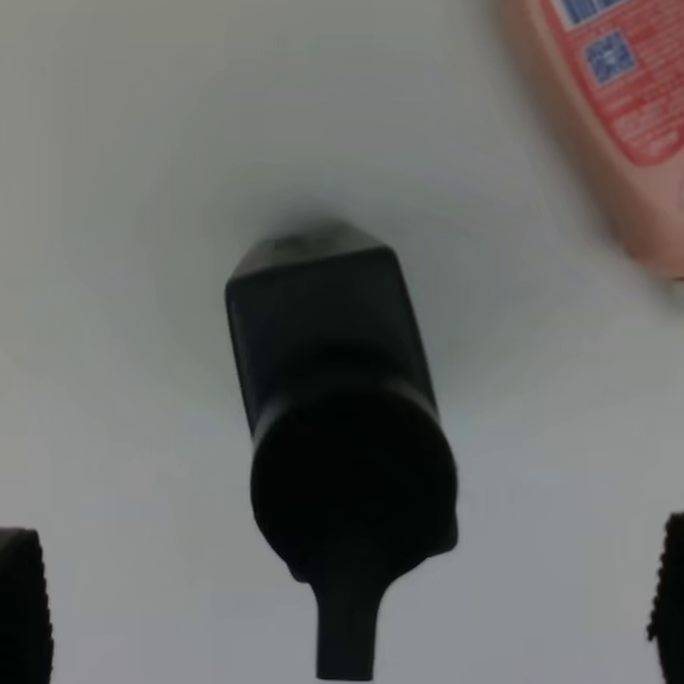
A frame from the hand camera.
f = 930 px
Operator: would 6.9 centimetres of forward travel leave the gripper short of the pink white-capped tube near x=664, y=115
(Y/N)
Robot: Y
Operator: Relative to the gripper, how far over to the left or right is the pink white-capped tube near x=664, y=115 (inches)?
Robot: From here, 3.1 inches right.
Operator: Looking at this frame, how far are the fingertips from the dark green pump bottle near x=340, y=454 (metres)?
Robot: About 0.014 metres straight-line.
